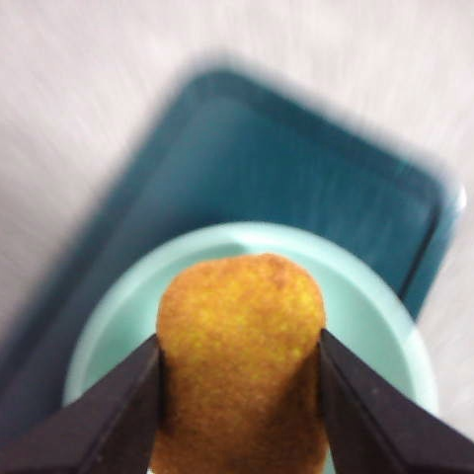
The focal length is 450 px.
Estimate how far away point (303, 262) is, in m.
0.173
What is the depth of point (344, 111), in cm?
25.4
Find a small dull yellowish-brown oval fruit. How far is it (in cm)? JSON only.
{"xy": [241, 320], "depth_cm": 10.7}
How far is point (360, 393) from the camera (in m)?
0.087
